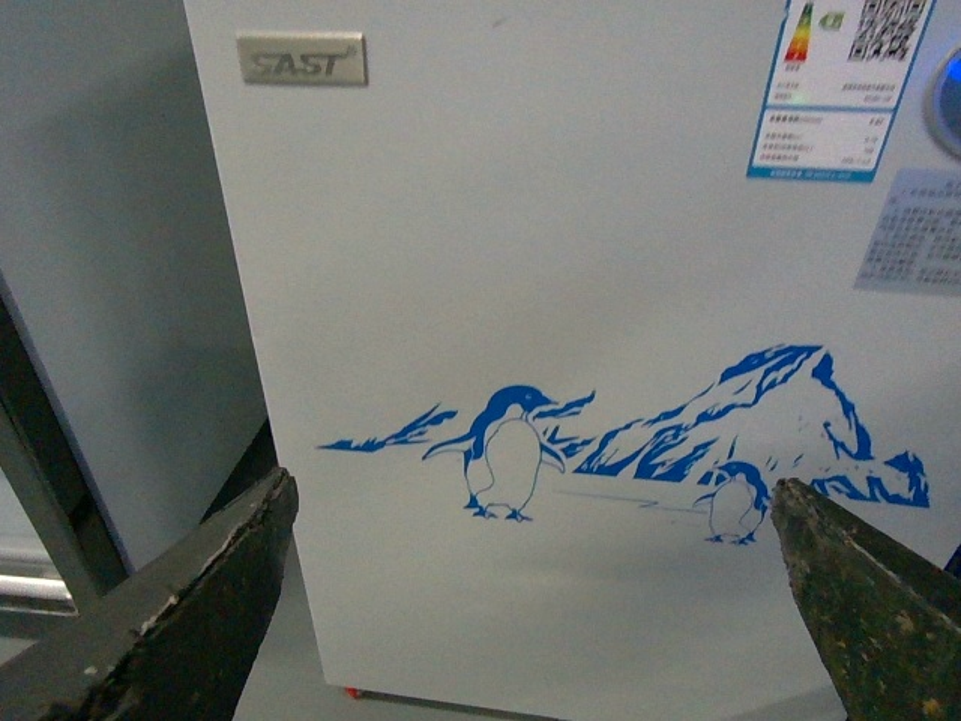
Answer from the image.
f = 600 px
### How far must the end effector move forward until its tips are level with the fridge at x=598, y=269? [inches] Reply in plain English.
The remaining forward travel before the fingers are even with the fridge at x=598, y=269 is 10.3 in.

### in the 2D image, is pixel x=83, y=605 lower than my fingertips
Yes.

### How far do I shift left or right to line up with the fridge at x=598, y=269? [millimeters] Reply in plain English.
The off-center distance of the fridge at x=598, y=269 from the gripper centerline is 62 mm to the right.

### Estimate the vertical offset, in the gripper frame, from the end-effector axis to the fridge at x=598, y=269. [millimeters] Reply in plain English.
The up/down offset of the fridge at x=598, y=269 from the tool axis, in the tool frame, is 58 mm down.

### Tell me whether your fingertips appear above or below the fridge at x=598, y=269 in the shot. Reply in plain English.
The fingertips appear below the fridge at x=598, y=269 in the shot.

